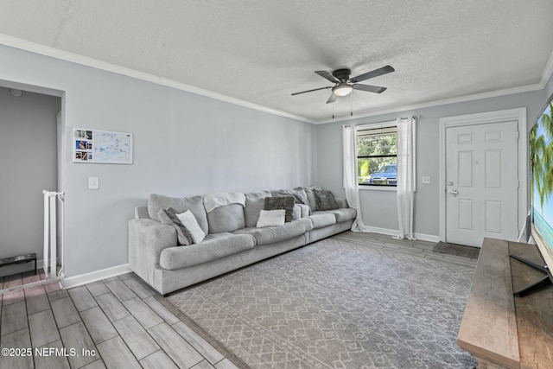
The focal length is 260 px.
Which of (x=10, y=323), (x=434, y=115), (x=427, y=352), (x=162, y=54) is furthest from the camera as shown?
(x=434, y=115)

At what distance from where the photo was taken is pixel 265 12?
6.74ft

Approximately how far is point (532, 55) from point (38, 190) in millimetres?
6251

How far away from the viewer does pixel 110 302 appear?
244cm

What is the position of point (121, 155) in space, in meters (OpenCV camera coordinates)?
(-1.88, -0.35, 3.12)

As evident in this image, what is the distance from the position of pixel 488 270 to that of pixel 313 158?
15.8ft

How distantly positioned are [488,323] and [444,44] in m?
2.57

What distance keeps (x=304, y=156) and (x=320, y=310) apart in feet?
13.6

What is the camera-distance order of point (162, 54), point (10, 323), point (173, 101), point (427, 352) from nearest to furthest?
point (427, 352) < point (10, 323) < point (162, 54) < point (173, 101)

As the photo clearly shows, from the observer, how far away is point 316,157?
249 inches

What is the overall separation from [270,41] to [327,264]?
2743 mm

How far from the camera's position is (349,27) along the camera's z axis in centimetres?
225

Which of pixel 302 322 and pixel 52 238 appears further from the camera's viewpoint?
pixel 52 238

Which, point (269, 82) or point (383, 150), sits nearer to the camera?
point (269, 82)

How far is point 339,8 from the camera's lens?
6.55 feet

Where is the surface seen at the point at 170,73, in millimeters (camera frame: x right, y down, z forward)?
(-1341, -1412, 3258)

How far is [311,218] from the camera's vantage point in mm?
4328

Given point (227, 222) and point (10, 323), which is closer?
point (10, 323)

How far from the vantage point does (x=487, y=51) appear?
2.68m

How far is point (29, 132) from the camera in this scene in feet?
11.3

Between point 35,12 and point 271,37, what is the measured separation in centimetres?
191

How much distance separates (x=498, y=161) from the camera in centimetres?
397

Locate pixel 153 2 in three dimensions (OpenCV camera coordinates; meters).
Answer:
(-0.93, -1.38, 1.94)
